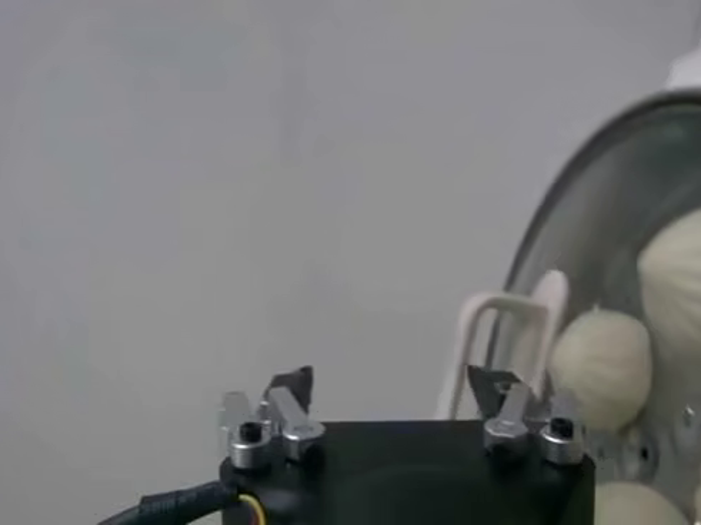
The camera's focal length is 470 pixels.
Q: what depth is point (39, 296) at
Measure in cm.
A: 59.1 centimeters.
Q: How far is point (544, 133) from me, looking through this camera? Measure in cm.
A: 53.8 centimeters.
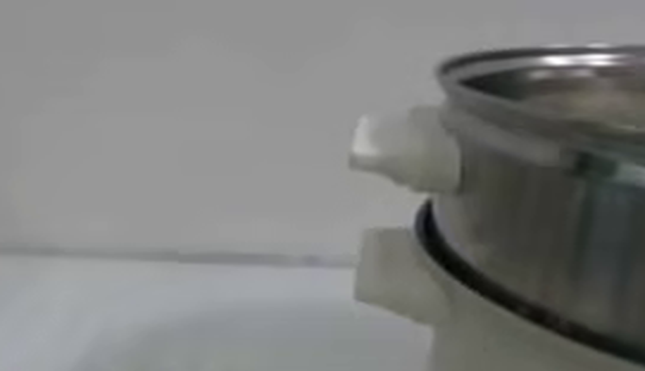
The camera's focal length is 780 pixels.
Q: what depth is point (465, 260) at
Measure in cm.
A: 31.7 centimeters.
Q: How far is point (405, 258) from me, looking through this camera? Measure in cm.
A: 35.7 centimeters.
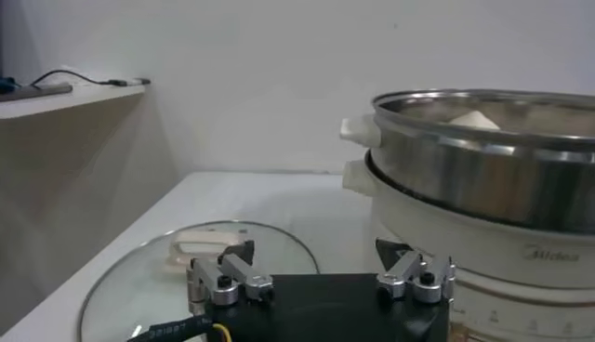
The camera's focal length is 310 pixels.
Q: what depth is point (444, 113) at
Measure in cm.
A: 43.8 centimeters.
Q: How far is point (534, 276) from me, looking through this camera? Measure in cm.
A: 24.8 centimeters.
